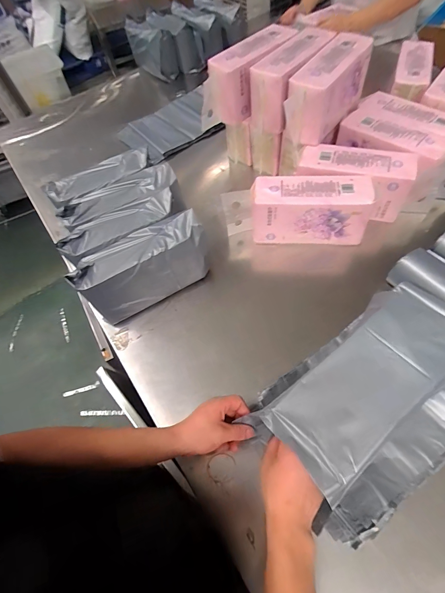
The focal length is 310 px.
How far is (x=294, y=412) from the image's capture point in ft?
1.436

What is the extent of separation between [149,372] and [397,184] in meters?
0.660

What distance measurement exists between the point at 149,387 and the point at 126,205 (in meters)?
0.388

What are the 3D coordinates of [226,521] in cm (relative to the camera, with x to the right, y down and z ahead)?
(0.6, 35.3, 47.7)

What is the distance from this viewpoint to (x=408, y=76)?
0.888 m

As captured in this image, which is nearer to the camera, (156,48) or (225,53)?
(225,53)

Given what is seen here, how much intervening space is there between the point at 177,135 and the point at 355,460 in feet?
3.716

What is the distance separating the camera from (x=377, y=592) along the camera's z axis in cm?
41.1

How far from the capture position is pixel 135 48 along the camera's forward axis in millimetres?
1247

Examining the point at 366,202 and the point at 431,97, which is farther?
the point at 431,97

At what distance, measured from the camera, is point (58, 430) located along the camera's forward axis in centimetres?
41.1

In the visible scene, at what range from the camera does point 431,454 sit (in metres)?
0.464

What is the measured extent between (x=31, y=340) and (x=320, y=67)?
67.34 inches

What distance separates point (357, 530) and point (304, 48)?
0.978 metres

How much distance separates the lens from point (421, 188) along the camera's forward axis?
70.3 centimetres

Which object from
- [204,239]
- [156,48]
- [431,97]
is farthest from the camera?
[156,48]

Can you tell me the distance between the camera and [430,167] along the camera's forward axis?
2.201 ft

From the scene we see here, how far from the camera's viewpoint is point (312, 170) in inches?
27.51

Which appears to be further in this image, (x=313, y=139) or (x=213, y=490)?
(x=313, y=139)

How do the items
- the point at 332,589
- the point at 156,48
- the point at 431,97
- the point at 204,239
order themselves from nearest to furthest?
1. the point at 332,589
2. the point at 204,239
3. the point at 431,97
4. the point at 156,48

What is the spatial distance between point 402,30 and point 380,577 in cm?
179.2

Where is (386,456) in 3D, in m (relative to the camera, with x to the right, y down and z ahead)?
(0.242, 0.236, 0.449)

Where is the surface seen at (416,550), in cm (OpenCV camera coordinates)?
(28.0, 36.6, 43.9)
